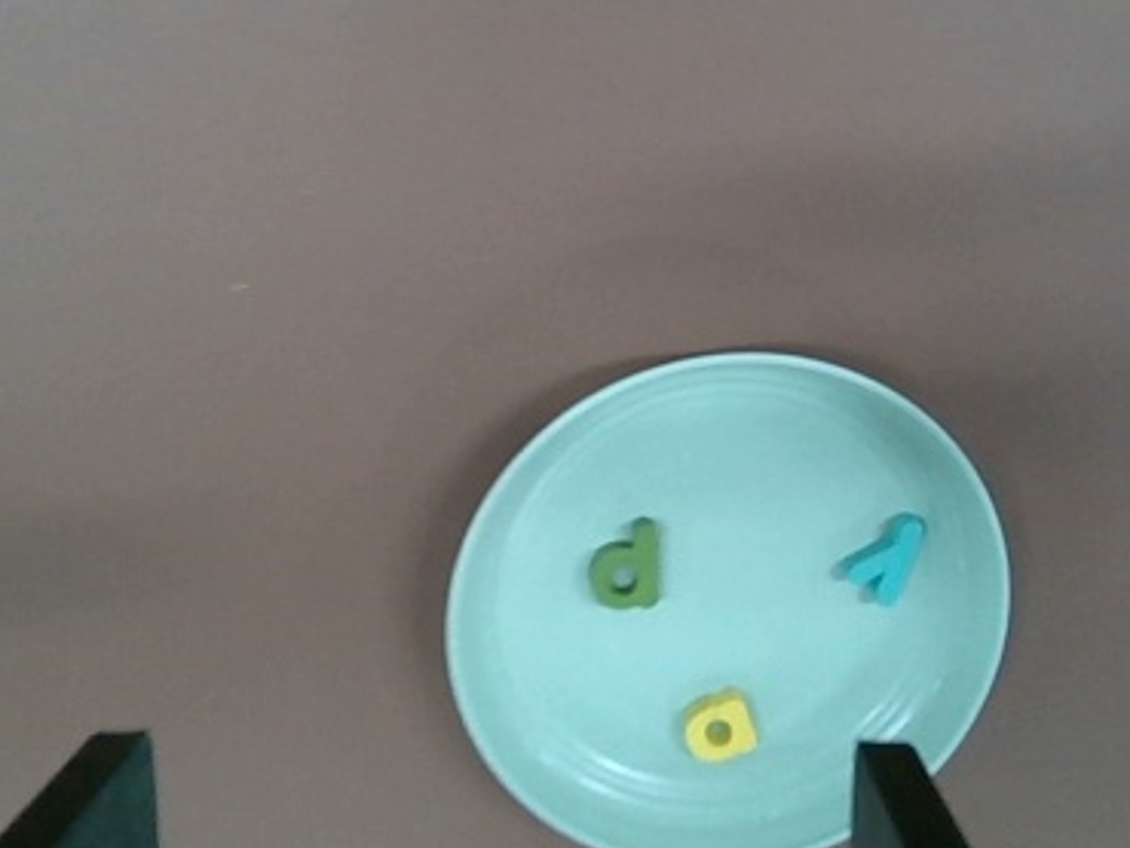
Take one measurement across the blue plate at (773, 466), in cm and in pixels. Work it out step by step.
True span ≈ 20.0 cm
Edges: (499, 780), (951, 438)
Span in pixels = √((951 - 499)² + (780 - 438)²) = 567 px
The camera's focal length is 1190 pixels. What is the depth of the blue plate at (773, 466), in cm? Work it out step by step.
Distance from the camera = focal length · true span / span in pixels = 1190 · 20.0 / 567 = 42.0 cm
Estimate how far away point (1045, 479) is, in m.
0.441
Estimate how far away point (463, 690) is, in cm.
41.2
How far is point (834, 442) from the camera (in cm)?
42.3
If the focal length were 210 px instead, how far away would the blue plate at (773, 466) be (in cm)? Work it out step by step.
Distance from the camera = focal length · true span / span in pixels = 210 · 20.0 / 567 = 7.4 cm
